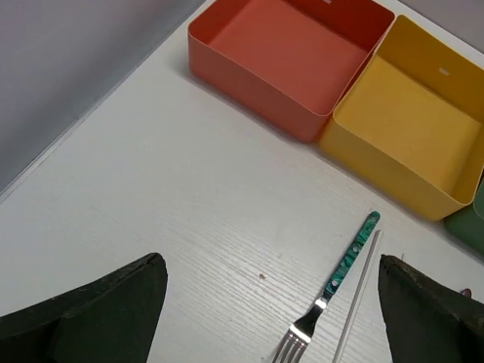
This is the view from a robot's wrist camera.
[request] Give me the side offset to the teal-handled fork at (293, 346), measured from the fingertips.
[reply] 0.5 inches right
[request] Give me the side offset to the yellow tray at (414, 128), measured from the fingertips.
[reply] 6.9 inches right
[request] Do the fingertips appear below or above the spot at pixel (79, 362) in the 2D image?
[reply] above
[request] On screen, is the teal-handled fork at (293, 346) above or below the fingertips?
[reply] below
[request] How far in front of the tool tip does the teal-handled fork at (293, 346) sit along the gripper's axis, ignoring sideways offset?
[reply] ~2.3 inches
